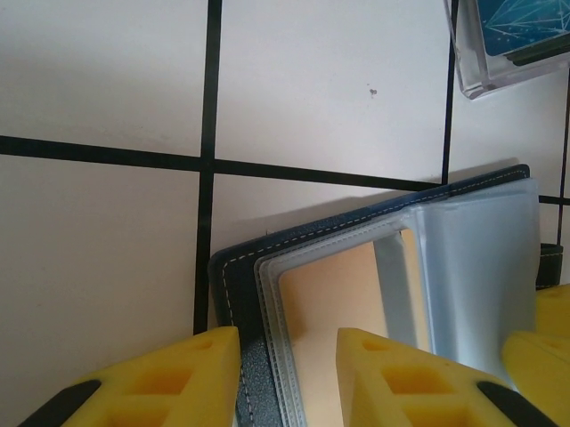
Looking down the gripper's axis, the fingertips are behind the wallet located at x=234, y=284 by 0.7 cm.
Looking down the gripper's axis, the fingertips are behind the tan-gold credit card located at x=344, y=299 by 1.8 cm.
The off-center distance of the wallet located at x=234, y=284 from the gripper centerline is 1.4 cm left.
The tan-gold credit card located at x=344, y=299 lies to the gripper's right.
